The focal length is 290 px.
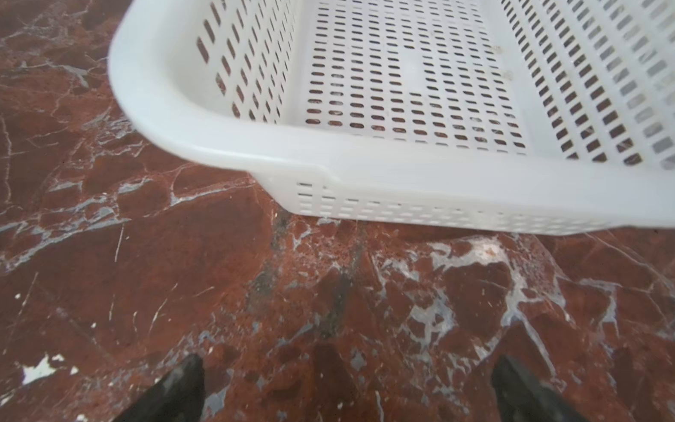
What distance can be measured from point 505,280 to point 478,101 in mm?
138

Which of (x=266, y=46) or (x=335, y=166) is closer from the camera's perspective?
(x=335, y=166)

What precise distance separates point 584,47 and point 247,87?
22.5cm

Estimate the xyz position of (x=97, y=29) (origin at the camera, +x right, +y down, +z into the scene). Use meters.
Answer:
(-0.193, -0.137, 0.236)

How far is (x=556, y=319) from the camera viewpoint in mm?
169

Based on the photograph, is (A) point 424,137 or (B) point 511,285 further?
(A) point 424,137

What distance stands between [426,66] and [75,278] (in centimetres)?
27.5

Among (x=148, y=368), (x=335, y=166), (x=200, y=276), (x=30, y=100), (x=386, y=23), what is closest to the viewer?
(x=335, y=166)

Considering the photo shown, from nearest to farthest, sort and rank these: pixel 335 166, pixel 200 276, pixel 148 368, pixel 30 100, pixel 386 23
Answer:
pixel 335 166 < pixel 148 368 < pixel 200 276 < pixel 30 100 < pixel 386 23

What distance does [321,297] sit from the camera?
161 mm

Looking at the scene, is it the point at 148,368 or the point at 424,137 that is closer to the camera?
the point at 148,368

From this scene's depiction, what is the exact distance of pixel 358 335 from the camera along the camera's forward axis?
155 mm

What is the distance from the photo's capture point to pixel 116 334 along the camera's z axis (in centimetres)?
14.4

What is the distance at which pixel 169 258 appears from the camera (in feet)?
0.53

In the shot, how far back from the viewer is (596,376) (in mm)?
158

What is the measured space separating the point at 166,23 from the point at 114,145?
13.6cm

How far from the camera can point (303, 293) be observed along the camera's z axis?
0.16 metres

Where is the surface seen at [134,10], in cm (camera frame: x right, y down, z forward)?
(-6.2, -5.7, 8.9)

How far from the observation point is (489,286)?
0.17m

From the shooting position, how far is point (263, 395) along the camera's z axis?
13.9cm

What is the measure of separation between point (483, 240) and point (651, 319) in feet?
0.36

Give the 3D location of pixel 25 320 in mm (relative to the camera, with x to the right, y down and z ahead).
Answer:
(-147, 48, 143)

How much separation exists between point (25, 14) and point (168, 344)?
0.28 metres
